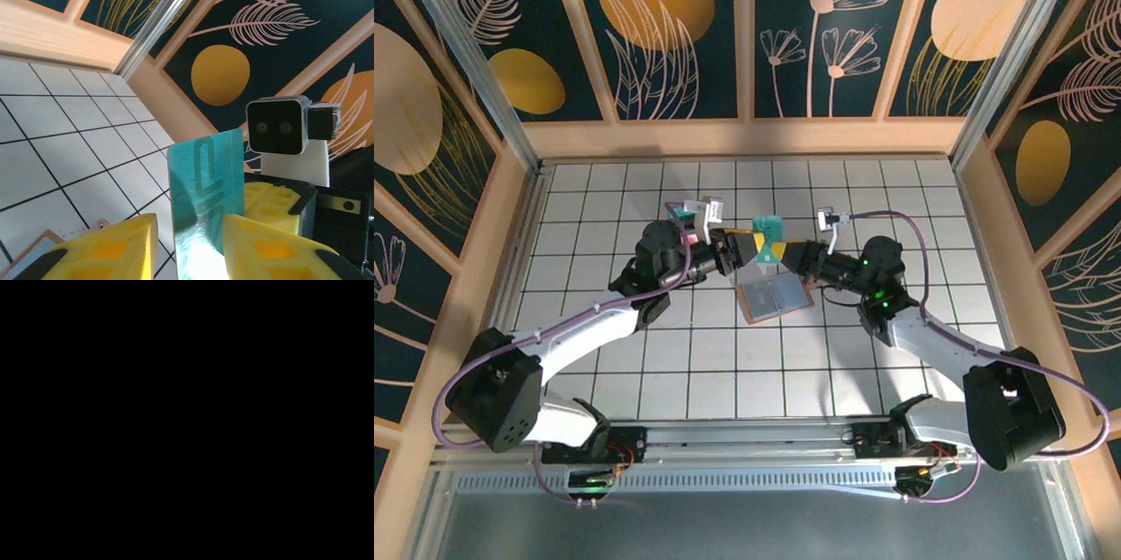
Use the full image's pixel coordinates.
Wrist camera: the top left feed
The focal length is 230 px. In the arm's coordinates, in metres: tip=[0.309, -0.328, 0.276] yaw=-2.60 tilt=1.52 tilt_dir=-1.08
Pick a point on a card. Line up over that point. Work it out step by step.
Card: pixel (204, 181)
Where the gripper would land: (189, 225)
Error right in the picture ~ -0.005 m (as if seen from straight overhead; perspective puts the point's pixel right of the landing spot)
Error up in the picture ~ 0.009 m
Picture right, in the arm's axes = (cos(yaw), sin(yaw)) = (cos(-2.60), sin(-2.60)) = (-0.857, -0.516)
Picture up, in the arm's axes = (-sin(yaw), cos(yaw)) = (0.516, -0.857)
Move = error right * picture right + error up * picture up = -0.005 * (-0.857, -0.516) + 0.009 * (0.516, -0.857) = (0.009, -0.005) m
Target = tip + move = (0.309, -0.328) + (0.009, -0.005) = (0.318, -0.333) m
Distance to move = sqrt(0.009**2 + (-0.005)**2) = 0.010 m
Already lined up (within 0.02 m)? 0.010 < 0.02, so yes
